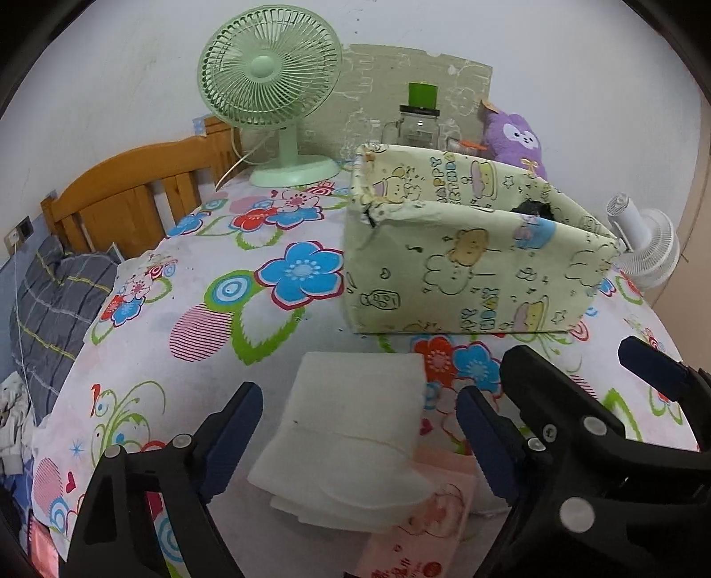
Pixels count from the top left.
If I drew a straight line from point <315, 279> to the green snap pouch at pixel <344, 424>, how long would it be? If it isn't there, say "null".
null
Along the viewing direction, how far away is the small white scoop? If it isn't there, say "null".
null
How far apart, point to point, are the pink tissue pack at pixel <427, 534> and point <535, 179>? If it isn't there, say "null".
roughly 314 millimeters
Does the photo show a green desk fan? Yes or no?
yes
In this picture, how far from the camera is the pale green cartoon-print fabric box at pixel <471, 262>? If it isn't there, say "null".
roughly 141 millimeters
